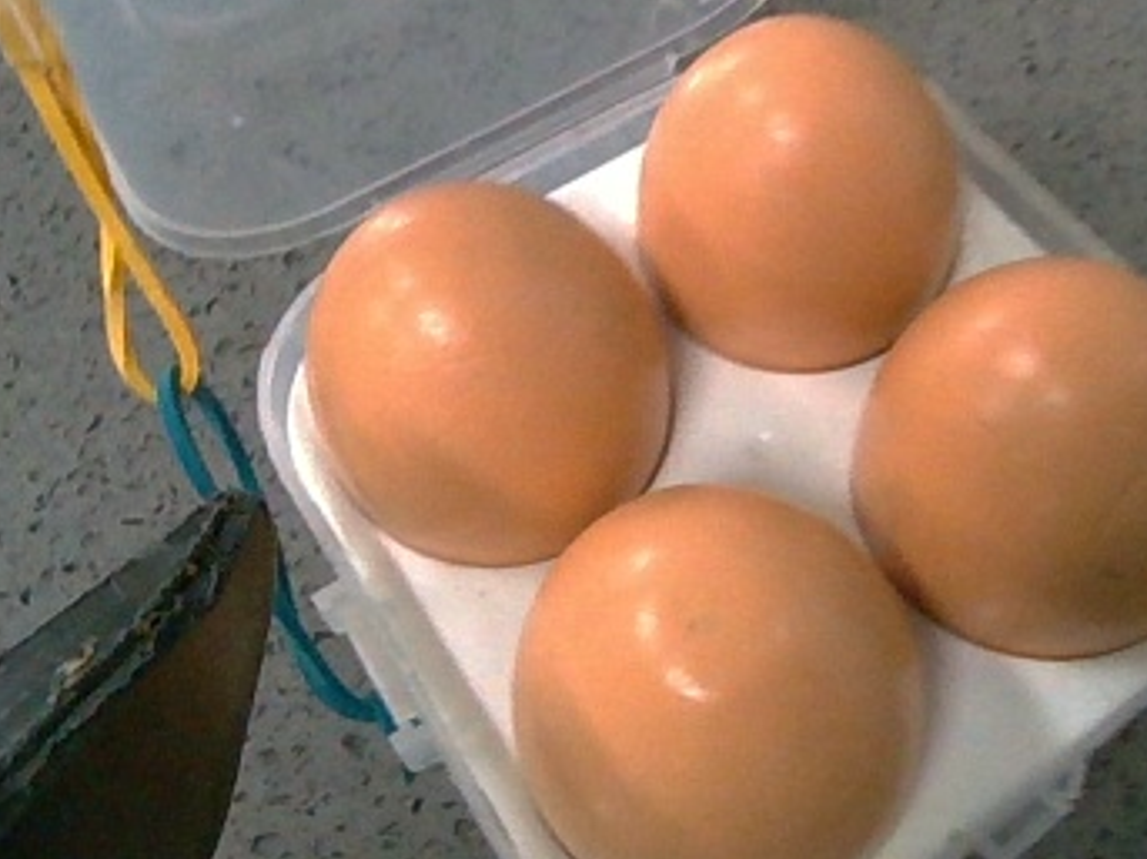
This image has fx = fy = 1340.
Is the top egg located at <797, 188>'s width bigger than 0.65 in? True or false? True
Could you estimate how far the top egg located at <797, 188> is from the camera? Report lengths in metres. 0.158
